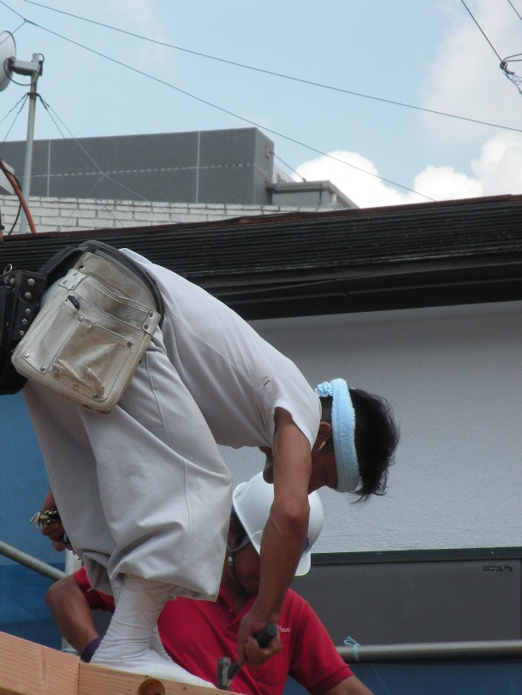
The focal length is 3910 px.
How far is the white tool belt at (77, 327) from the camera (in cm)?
752.0
